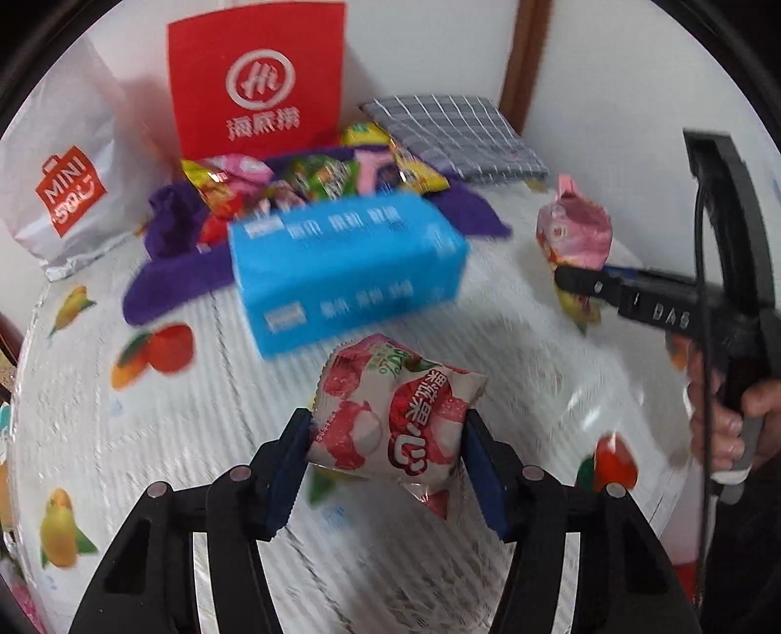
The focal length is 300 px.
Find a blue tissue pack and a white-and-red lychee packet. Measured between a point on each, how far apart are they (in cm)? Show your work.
Blue tissue pack: at (347, 273), depth ≈ 16.7 cm
White-and-red lychee packet: at (391, 420), depth ≈ 9.7 cm
Difference in the image plane ≈ 6.8 cm
Depth difference = 16.7 - 9.7 = 7.0 cm
Straight-line distance = √(difference in the image plane² + depth difference²) = √(6.8² + 7.0²) = 9.8 cm
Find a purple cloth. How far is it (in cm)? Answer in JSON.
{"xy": [166, 273], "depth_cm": 18.4}
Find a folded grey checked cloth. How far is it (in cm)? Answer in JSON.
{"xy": [454, 137], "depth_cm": 42.8}
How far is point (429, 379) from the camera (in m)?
0.110
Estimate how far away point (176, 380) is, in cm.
16.7
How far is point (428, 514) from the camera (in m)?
0.136
